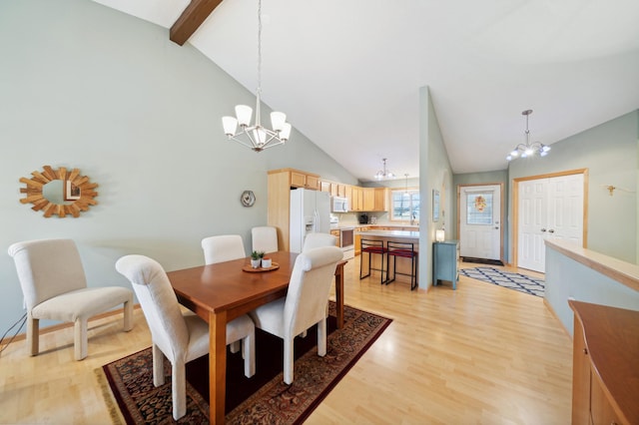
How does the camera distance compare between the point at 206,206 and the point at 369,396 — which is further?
the point at 206,206

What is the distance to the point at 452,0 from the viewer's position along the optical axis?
7.33 ft

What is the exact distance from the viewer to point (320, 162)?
5.72m

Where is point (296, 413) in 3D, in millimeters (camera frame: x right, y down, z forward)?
(-146, 1251, 1438)

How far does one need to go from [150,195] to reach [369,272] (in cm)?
374

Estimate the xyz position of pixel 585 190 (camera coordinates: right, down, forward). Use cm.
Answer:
(453, -38, 394)

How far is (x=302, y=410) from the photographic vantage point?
146 cm

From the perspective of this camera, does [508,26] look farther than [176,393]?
Yes

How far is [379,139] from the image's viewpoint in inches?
196

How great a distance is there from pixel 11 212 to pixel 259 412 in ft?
9.80

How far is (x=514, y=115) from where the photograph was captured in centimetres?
371

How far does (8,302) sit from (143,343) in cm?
139

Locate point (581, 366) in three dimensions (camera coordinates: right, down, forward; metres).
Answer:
(1.19, 0.70, 1.05)

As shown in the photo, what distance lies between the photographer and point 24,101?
2.29 metres

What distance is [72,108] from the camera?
2.52m

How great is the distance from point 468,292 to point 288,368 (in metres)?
3.16

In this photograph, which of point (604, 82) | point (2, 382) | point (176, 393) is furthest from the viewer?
point (604, 82)

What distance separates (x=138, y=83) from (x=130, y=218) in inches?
68.2

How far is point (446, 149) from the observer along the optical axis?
5359 mm

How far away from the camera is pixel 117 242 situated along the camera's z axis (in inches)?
109

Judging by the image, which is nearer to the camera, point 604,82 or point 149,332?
point 149,332

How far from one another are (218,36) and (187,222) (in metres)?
2.67

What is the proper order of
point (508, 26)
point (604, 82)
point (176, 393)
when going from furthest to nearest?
point (604, 82), point (508, 26), point (176, 393)
